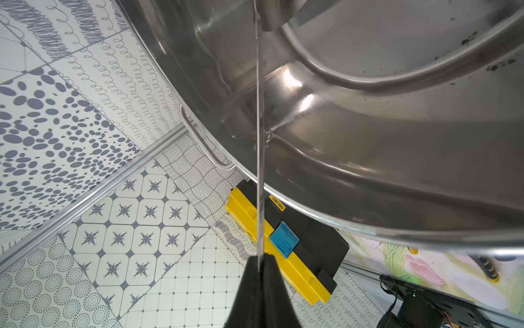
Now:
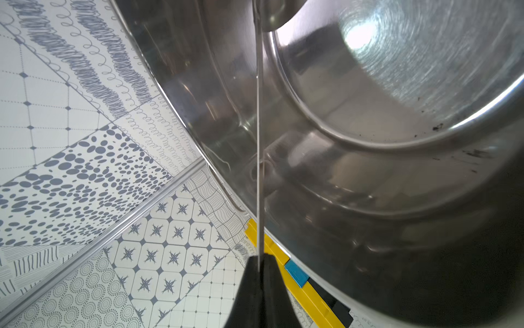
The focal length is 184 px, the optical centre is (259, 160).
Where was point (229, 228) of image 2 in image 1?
[209, 205]
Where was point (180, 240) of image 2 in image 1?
[153, 220]
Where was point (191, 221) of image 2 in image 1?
[165, 199]
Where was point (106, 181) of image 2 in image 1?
[50, 149]
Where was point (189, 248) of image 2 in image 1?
[164, 228]
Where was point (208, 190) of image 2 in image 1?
[184, 165]
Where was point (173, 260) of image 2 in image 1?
[145, 242]
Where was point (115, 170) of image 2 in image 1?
[63, 135]
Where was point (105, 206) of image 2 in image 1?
[54, 182]
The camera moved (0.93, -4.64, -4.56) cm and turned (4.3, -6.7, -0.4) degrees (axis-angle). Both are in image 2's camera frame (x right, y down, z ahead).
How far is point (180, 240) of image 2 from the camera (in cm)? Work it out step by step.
Same point in image 1: (153, 220)
Lens distortion: small
Corrected for the turn = (153, 220) rotated by (-4.3, 6.7, 0.4) degrees = (177, 231)
Parallax in y = 231 − 240 = -9 px, too small to triangulate
Depth ≈ 68.7 cm
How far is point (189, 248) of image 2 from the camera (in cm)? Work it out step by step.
Same point in image 1: (164, 228)
Lens distortion: small, but non-square pixels can throw off triangulation
Depth ≈ 68.0 cm
